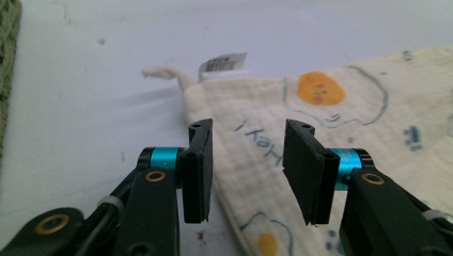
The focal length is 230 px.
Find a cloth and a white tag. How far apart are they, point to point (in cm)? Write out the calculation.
Cloth: at (375, 104), depth: about 17.7 cm
White tag: at (222, 66), depth: about 18.1 cm
Difference across the image: about 12.1 cm
Depth difference = 18.1 - 17.7 = 0.4 cm
Straight-line distance = sqrt(difference across the image^2 + depth difference^2) = sqrt(12.1^2 + 0.4^2) = 12.1 cm
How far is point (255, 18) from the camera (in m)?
0.230
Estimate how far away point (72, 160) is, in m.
0.122
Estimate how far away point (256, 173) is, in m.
0.131
